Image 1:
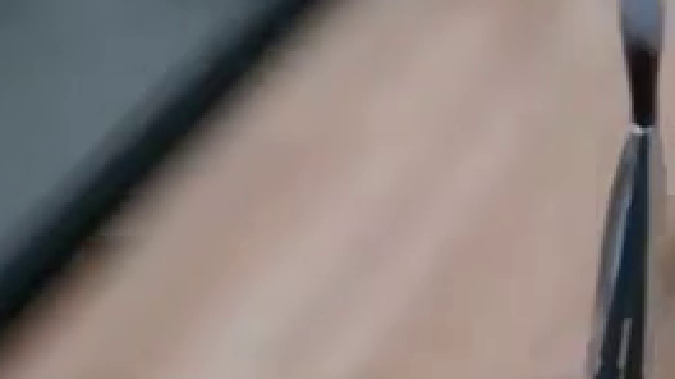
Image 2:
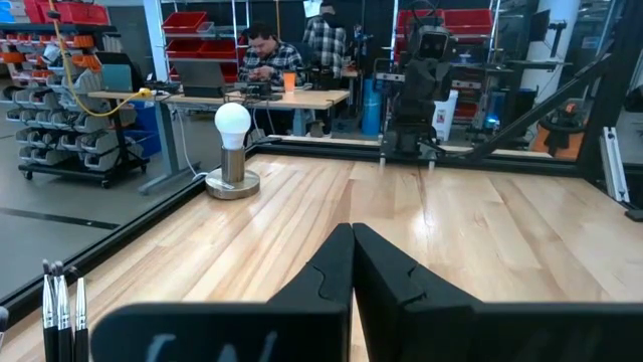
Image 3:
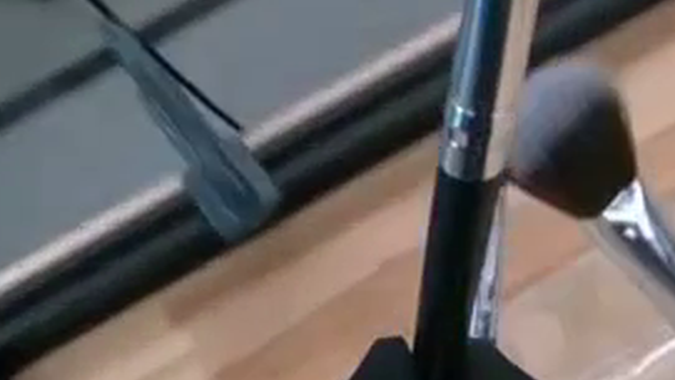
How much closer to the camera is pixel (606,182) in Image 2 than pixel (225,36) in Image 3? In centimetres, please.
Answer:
91.9 centimeters
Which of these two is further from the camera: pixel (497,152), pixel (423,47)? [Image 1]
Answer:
pixel (423,47)
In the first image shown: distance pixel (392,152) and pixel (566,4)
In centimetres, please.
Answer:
12.2 centimeters
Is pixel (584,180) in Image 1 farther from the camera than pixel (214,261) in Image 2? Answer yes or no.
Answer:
no
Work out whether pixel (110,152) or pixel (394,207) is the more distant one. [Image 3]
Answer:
pixel (110,152)
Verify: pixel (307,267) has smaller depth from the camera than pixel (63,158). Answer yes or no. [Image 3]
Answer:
yes
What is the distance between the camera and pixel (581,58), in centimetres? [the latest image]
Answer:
28.2 centimeters
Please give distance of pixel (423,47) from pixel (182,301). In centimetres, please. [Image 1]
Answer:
17.2 centimeters
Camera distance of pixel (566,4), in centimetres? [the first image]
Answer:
41.1 centimeters
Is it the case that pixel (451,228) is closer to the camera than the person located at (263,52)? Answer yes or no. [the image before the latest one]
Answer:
yes
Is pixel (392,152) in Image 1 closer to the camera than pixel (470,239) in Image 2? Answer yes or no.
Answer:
yes
